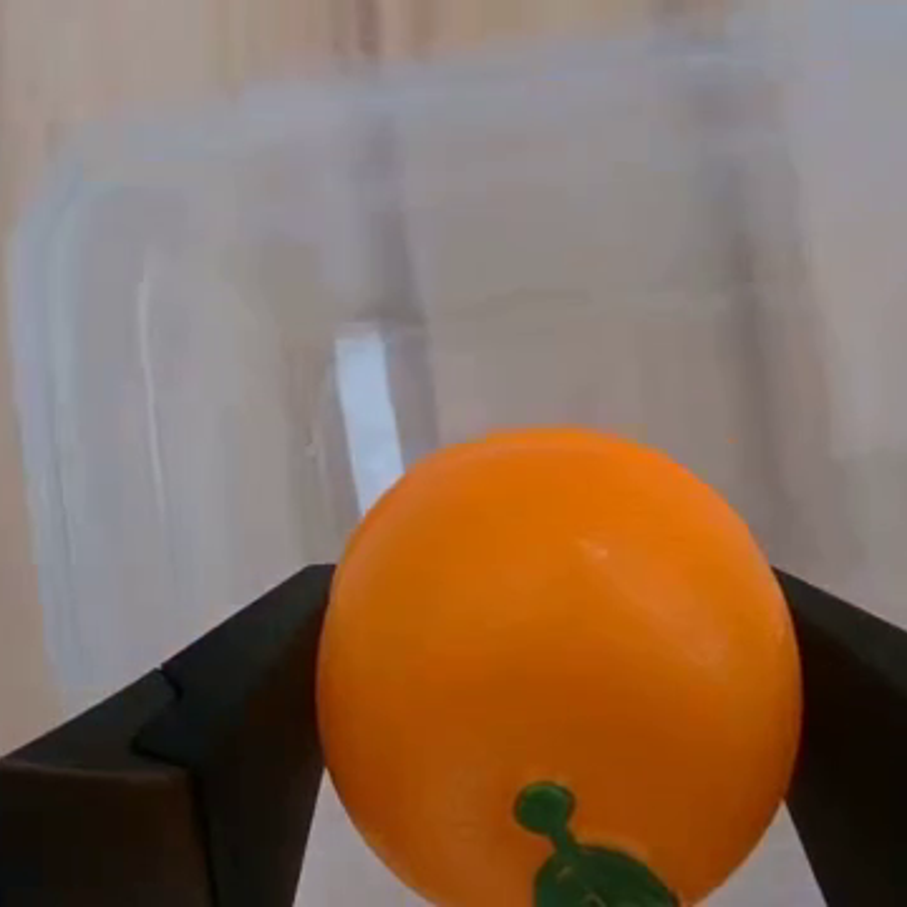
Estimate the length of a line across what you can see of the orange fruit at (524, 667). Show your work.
True span ≈ 4.7 cm
Edge pixels: (318, 667), (797, 667)
Apparent span = 797 − 318 = 479 px
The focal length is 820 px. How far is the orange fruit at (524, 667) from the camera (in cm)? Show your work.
Distance from the camera = focal length × true span ÷ apparent span = 820 × 4.7 ÷ 479 = 8.0 cm
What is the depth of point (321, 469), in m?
0.195
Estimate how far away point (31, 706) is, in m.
0.195
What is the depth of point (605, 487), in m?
0.081
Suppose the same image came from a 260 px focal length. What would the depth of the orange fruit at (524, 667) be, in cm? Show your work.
Distance from the camera = focal length × true span ÷ apparent span = 260 × 4.7 ÷ 479 = 2.6 cm
